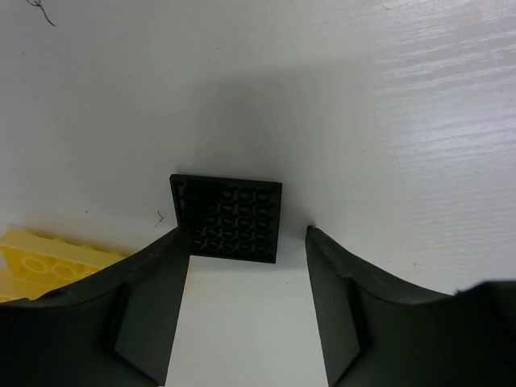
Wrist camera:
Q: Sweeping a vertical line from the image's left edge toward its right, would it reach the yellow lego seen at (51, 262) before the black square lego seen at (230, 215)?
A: Yes.
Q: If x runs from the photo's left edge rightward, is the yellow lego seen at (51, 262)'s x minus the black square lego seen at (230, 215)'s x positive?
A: No.
